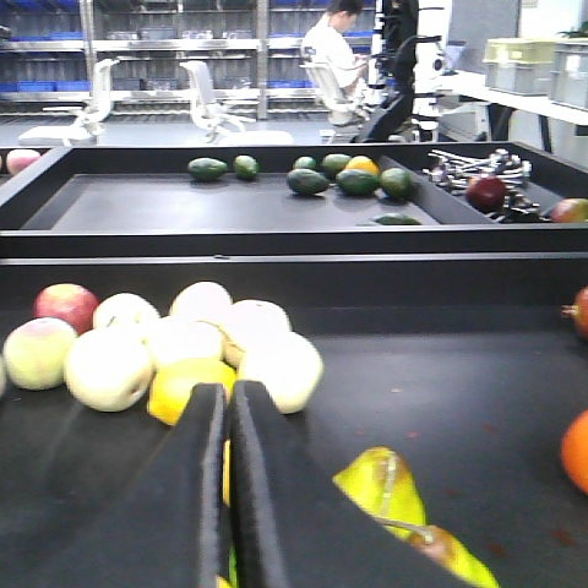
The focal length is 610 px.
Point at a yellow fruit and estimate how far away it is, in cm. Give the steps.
Pixel: (175, 379)
Edge pixels: (149, 404), (228, 365)
Apparent span = sqrt((228 - 149)**2 + (404 - 365)**2) = 88 px
Actual span ~ 8.5 cm
Distance from the camera = focal length * actual span / apparent span = 610 * 8.5 / 88 = 58.9 cm
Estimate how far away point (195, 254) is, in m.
0.928
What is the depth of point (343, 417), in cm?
60.5
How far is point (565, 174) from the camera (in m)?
1.321
